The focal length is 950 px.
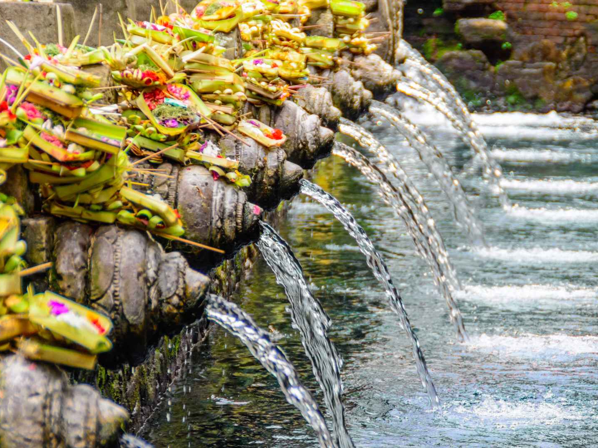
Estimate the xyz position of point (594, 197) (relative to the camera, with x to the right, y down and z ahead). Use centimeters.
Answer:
(282, -26, 911)

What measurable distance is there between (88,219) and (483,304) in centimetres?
375

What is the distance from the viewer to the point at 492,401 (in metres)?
3.94

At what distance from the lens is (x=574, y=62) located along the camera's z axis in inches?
771

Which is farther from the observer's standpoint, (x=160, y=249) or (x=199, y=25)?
(x=199, y=25)

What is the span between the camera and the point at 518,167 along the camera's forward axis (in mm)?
11155

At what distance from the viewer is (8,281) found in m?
1.79

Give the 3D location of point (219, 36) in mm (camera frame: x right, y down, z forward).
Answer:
(-312, -732, 3694)

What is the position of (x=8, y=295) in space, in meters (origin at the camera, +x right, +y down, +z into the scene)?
(-0.55, 0.14, 1.80)

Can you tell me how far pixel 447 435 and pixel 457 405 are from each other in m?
0.34

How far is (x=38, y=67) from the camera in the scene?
6.82 ft

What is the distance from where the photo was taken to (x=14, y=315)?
1780 mm

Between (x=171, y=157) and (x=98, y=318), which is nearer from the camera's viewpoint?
(x=98, y=318)

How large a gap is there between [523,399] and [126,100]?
2171 millimetres

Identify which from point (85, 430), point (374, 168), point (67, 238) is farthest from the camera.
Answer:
point (374, 168)

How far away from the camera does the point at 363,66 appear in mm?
6307

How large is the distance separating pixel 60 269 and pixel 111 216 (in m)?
0.17

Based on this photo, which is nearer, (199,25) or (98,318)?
(98,318)

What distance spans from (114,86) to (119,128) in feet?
1.14

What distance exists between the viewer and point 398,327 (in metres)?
4.96

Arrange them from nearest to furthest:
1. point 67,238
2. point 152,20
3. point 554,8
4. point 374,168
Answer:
point 67,238, point 152,20, point 374,168, point 554,8

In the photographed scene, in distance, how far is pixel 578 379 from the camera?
13.9ft

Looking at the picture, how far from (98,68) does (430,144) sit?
5414 mm
